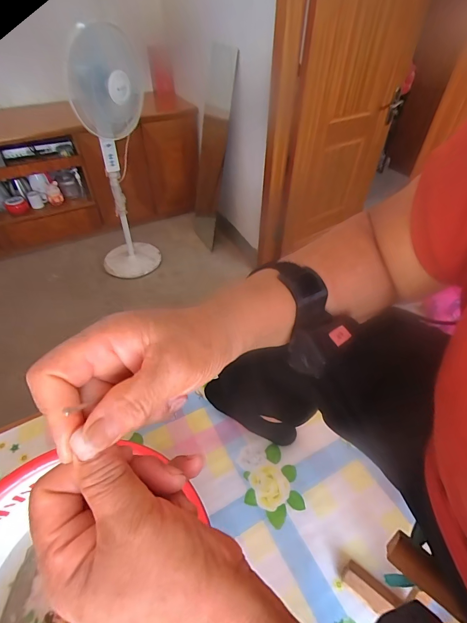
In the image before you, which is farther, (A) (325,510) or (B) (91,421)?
(A) (325,510)

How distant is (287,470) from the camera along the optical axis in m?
0.651

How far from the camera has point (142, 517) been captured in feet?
0.468

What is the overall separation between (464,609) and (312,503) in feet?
0.940

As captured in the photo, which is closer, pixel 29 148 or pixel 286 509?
pixel 286 509

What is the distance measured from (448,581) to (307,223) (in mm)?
1924

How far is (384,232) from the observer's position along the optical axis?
0.974 ft

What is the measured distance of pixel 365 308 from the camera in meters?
0.302

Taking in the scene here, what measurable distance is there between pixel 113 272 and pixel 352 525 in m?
1.878

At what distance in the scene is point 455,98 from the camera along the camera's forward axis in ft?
2.847

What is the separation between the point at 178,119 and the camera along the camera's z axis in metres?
2.124

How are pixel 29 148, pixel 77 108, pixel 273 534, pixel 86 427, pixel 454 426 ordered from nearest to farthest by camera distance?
pixel 86 427
pixel 454 426
pixel 273 534
pixel 77 108
pixel 29 148

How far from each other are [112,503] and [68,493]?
0.029m

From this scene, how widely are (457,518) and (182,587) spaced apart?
0.262 meters

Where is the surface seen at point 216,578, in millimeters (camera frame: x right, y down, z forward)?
(-8, 117, 140)

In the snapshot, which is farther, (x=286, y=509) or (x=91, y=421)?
(x=286, y=509)

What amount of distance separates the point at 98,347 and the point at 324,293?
0.184 m

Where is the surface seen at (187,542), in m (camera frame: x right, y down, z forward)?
(-0.021, 0.104, 0.145)

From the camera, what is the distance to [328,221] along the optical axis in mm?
2084

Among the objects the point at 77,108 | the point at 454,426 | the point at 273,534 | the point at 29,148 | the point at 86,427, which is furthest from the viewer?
the point at 29,148

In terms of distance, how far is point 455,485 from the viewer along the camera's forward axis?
0.258 meters

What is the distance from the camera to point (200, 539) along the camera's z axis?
0.149 m

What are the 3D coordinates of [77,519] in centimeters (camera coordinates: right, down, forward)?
(-7.4, 9.9, 15.2)
